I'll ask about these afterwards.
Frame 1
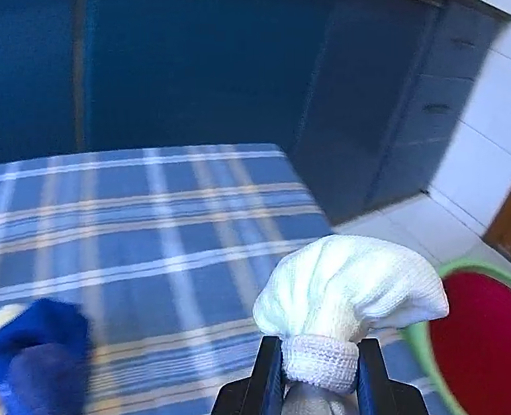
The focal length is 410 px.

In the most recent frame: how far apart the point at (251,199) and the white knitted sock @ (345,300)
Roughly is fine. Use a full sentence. The distance separating the point at (251,199) and the white knitted sock @ (345,300) is roughly 272 mm.
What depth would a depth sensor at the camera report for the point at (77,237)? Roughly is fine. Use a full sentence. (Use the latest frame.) The estimated depth of the point at (77,237) from the camera is 313 mm.
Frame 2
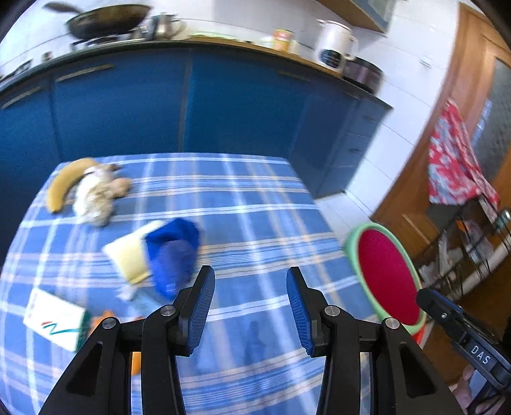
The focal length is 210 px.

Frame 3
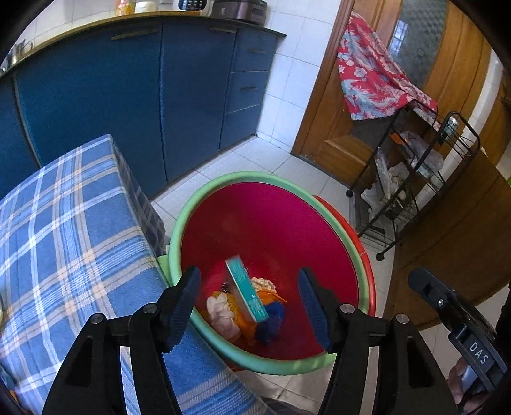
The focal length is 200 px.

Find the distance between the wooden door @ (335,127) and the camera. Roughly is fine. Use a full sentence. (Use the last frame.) The wooden door @ (335,127) appears at a camera distance of 1006 mm.
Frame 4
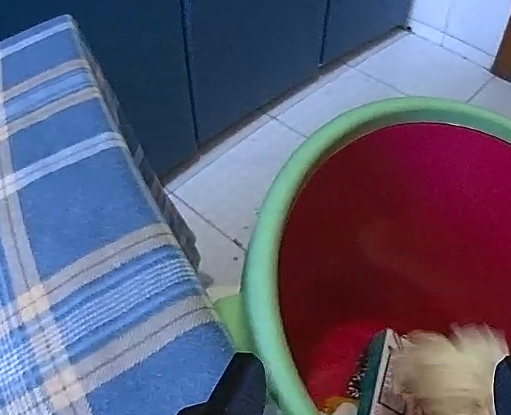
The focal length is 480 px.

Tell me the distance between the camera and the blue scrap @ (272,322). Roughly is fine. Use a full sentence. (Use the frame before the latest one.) The estimated depth of the blue scrap @ (272,322) from the camera is 322 mm.
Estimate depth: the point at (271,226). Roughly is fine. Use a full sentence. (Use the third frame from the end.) The point at (271,226) has a depth from the camera of 304 mm.
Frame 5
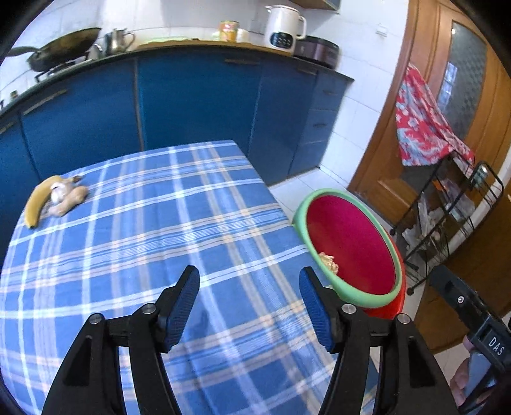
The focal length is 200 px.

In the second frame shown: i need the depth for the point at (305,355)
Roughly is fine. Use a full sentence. By my estimate, the point at (305,355) is 172 mm from the camera.
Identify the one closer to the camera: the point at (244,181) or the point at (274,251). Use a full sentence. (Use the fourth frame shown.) Of the point at (244,181) and the point at (274,251), nearest the camera position is the point at (274,251).
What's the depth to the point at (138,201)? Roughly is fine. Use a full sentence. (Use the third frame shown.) Seen from the camera, the point at (138,201) lies at a depth of 402 mm.
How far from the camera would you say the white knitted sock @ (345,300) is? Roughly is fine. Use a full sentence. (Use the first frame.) Seen from the camera, the white knitted sock @ (345,300) lies at a depth of 122 mm.
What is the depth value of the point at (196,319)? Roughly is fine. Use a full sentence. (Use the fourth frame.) The range from the camera to the point at (196,319) is 162 mm.
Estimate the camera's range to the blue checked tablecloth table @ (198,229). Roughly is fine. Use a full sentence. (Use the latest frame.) By my estimate, the blue checked tablecloth table @ (198,229) is 258 mm from the camera.
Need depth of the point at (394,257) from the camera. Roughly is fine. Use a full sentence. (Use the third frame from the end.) The point at (394,257) lies at roughly 898 mm from the camera.
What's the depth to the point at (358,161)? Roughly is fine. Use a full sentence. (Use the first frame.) The point at (358,161) sits 1109 mm from the camera.
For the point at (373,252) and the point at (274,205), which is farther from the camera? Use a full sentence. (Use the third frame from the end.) Comparing how far the point at (373,252) and the point at (274,205) are from the camera, the farther is the point at (373,252).
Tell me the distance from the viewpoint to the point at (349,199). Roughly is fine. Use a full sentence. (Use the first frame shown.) The estimated depth of the point at (349,199) from the camera is 1199 mm.
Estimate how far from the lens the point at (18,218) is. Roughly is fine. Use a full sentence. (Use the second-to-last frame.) The distance from the camera to the point at (18,218) comes out to 196 mm.
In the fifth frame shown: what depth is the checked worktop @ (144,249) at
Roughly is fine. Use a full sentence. The distance from the camera to the checked worktop @ (144,249) is 223 mm.
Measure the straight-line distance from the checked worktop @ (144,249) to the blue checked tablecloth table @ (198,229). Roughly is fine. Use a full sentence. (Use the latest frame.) Between the checked worktop @ (144,249) and the blue checked tablecloth table @ (198,229), the distance is 78 mm.
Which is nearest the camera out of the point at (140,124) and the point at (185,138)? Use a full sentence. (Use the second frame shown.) Looking at the point at (140,124) and the point at (185,138), what sits nearer the lens is the point at (140,124).
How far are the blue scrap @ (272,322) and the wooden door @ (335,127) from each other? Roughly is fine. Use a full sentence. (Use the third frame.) The distance separating the blue scrap @ (272,322) and the wooden door @ (335,127) is roughly 1100 mm.
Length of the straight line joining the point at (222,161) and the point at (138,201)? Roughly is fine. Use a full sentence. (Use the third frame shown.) As the crow flies, the point at (222,161) to the point at (138,201) is 778 mm.
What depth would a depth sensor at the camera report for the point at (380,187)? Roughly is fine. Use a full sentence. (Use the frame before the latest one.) The camera is separated from the point at (380,187) by 271 mm.
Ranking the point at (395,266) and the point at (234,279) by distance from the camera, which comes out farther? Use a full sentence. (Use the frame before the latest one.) Comparing how far the point at (395,266) and the point at (234,279) are from the camera, the farther is the point at (234,279).
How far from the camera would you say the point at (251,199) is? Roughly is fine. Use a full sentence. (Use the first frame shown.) The camera is separated from the point at (251,199) by 390 mm.
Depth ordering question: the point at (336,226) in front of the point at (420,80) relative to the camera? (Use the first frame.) nope
